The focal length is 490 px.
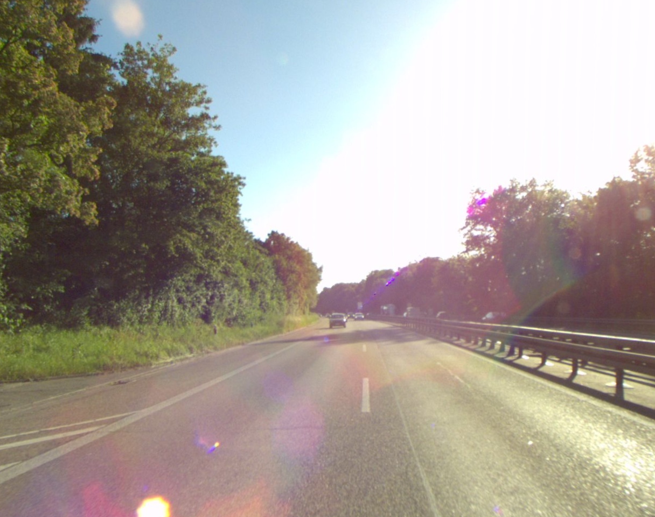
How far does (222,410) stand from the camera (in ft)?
28.7

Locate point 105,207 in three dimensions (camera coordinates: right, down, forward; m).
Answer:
(-9.78, -2.10, 22.70)

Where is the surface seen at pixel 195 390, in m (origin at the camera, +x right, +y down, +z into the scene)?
(-3.09, 3.15, 11.46)

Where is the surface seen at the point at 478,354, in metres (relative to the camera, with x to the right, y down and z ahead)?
(5.39, 3.44, 16.86)

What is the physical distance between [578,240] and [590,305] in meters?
5.95

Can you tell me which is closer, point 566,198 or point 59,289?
point 59,289

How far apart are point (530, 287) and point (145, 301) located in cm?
4768

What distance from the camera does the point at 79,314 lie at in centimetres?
1774

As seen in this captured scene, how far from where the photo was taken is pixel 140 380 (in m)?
13.9

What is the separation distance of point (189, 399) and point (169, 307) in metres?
17.7

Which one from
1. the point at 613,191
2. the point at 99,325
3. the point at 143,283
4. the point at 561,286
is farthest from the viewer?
the point at 561,286

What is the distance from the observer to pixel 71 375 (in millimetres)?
13353

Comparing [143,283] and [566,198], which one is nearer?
[143,283]

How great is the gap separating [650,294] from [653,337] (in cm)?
1085

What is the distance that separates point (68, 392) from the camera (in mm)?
11676

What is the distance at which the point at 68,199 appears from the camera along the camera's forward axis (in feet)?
40.1

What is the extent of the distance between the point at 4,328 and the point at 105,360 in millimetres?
2718

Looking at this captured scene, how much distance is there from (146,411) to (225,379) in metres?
4.16

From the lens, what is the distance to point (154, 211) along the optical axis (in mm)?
22785

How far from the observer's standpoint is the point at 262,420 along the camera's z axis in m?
7.69

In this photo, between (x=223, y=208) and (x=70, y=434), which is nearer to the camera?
(x=70, y=434)

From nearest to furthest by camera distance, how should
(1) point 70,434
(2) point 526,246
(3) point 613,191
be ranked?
(1) point 70,434
(3) point 613,191
(2) point 526,246

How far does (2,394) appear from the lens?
36.2 ft
